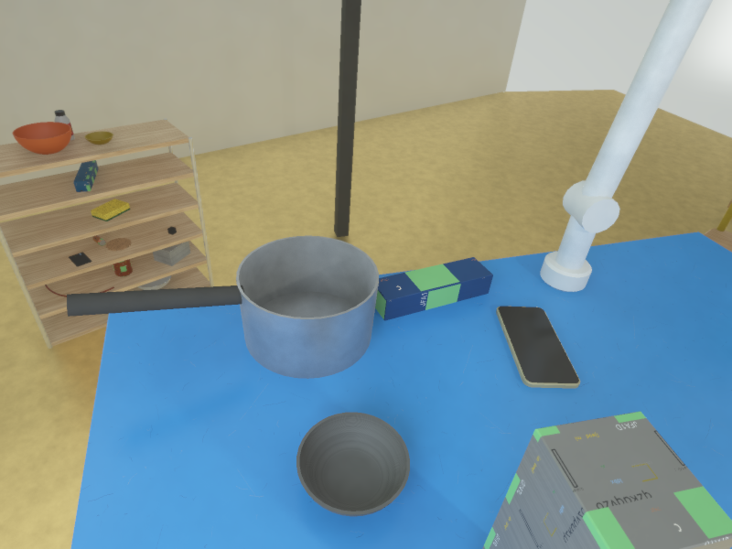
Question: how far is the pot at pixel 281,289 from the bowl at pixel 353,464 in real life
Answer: around 11.1 inches

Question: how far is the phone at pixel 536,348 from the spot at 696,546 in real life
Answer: around 16.4 inches

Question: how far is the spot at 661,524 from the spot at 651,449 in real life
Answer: around 1.7 inches

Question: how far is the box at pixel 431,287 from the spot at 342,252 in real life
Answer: around 5.2 inches

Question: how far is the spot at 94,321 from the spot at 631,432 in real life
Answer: around 82.2 inches

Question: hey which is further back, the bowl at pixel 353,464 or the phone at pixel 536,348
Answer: the phone

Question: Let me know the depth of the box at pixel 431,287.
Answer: around 26.3 inches

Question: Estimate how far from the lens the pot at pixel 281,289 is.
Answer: around 26.7 inches

